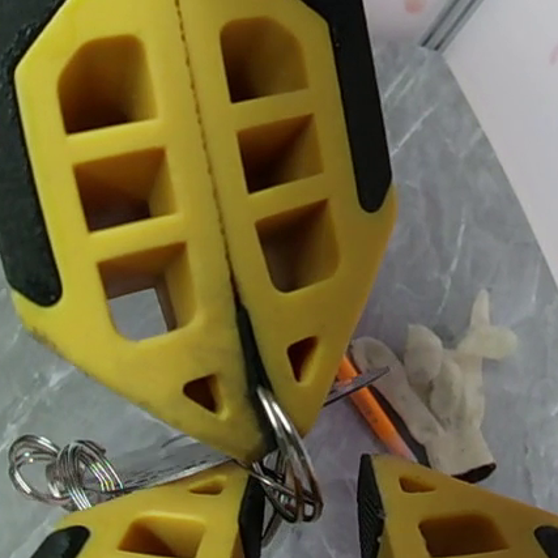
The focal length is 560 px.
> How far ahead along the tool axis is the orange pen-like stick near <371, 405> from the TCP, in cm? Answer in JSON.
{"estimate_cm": 24.5}
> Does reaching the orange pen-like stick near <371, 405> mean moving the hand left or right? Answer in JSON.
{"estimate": "right"}
